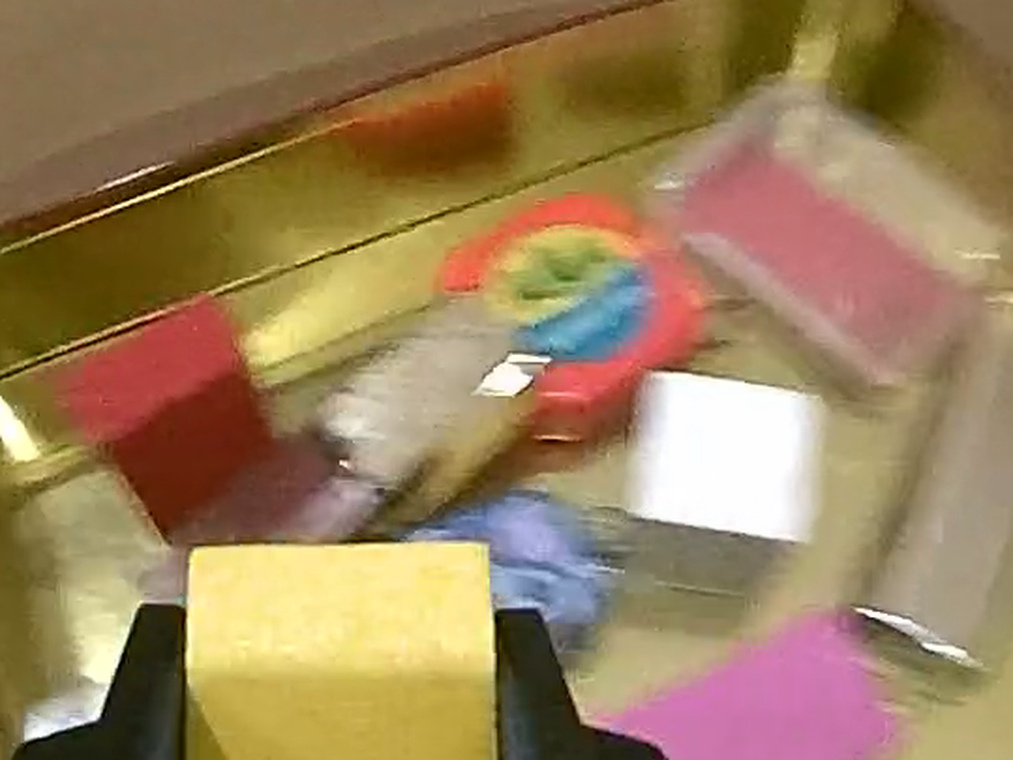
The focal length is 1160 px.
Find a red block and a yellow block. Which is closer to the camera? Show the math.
Red block: at (162, 398), depth ≈ 23.0 cm
Yellow block: at (338, 670), depth ≈ 11.0 cm
Depths: 11.0 < 23.0
Answer: yellow block
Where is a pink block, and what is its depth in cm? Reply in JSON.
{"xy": [786, 714], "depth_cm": 21.7}
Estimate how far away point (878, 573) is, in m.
0.234
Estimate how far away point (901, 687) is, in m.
0.229
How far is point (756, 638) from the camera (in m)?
0.234
